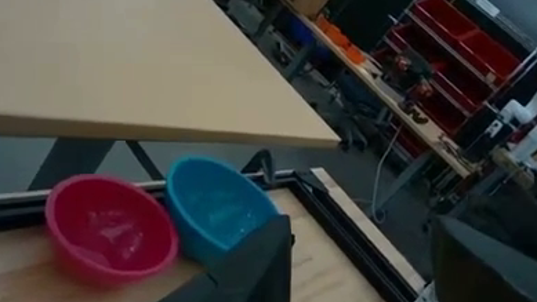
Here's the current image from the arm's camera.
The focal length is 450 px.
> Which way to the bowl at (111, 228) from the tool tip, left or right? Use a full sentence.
The lateral correction needed for the bowl at (111, 228) is to the left.
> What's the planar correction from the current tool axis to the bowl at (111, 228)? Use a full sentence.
It's 21.5 cm to the left and 14.8 cm down in the gripper's frame.
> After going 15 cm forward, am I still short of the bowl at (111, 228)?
Yep.
